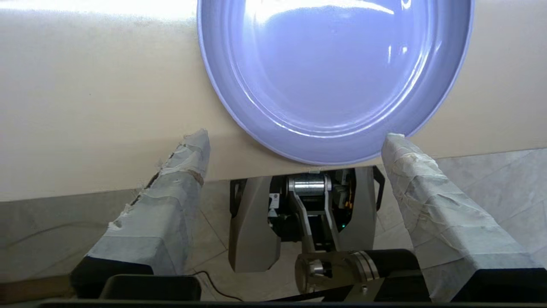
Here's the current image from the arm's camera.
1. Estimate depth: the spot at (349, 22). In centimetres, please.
Approximately 20.9 centimetres.
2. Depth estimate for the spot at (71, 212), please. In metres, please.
That's 1.119 metres.
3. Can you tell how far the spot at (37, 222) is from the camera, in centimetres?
It's about 110.5 centimetres away.
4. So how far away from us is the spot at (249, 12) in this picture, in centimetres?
Its depth is about 19.4 centimetres.
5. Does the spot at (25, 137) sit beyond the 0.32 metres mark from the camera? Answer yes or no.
no
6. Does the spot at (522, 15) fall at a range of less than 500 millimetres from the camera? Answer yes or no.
yes
